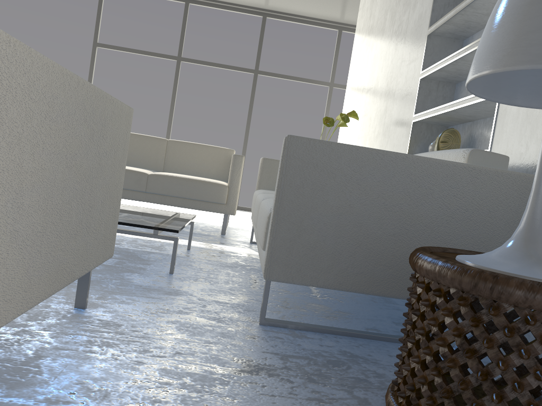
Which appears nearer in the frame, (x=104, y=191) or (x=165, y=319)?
(x=104, y=191)

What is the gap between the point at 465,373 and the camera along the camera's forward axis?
1.17 m

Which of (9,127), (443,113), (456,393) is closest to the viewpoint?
(9,127)

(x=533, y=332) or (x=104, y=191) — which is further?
(x=104, y=191)

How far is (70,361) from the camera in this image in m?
1.01

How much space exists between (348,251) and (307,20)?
5.05 meters

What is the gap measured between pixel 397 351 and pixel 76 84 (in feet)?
3.71

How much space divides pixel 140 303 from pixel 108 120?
634 millimetres

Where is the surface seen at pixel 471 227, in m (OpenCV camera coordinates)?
(0.61, 0.07, 1.43)

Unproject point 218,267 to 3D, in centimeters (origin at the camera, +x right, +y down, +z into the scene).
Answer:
(-25, 31, 224)

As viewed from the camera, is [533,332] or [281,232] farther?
[281,232]

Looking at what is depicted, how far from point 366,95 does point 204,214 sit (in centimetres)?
194

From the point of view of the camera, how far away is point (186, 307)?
1516 millimetres

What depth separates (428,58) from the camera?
271cm

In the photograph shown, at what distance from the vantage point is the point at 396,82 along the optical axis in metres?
3.17

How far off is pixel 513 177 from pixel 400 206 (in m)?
0.36

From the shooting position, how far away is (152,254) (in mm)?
2294

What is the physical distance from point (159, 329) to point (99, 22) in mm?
5389

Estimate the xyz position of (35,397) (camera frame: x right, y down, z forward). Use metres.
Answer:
(-0.42, 0.35, 0.84)

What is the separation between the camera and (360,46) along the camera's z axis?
14.9ft

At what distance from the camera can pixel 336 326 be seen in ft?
5.13

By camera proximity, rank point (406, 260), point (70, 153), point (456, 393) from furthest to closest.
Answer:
1. point (406, 260)
2. point (70, 153)
3. point (456, 393)

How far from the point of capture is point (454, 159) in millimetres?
1582
